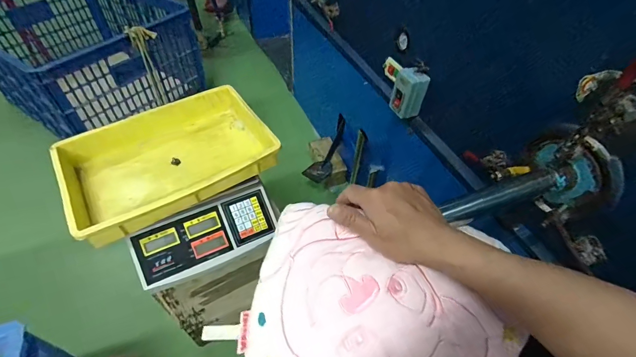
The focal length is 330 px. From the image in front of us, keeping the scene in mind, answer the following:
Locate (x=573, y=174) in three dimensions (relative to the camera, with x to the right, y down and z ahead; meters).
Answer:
(0.367, -0.006, 0.472)

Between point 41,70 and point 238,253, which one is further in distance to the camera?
point 41,70

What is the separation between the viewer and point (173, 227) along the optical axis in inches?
23.98

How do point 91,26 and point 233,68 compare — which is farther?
point 233,68

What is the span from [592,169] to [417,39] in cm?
43.3

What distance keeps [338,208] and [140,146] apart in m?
0.533

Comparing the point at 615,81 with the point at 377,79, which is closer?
the point at 615,81

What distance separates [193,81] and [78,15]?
2.712 ft

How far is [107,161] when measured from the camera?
2.165ft

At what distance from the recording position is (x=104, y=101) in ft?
4.143

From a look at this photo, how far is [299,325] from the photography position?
330 millimetres

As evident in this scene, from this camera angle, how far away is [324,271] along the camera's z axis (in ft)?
1.134

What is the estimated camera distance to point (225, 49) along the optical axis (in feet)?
7.103

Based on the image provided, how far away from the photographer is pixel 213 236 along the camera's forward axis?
62.6 cm

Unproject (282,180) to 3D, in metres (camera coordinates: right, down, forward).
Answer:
(-0.190, 0.009, 1.751)

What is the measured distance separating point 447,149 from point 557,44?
294mm

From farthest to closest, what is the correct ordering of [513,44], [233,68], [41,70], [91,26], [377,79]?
[233,68] → [91,26] → [41,70] → [377,79] → [513,44]

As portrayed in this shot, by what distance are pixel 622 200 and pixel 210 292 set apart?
74.4 centimetres

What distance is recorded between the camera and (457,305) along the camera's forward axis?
14.10 inches

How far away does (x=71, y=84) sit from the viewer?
3.761ft

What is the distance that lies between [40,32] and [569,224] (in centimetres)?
229.3

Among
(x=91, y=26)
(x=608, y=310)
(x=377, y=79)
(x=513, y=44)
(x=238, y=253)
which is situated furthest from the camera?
(x=91, y=26)

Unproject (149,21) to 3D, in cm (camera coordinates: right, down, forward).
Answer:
(-83.4, -77.7, 162.1)
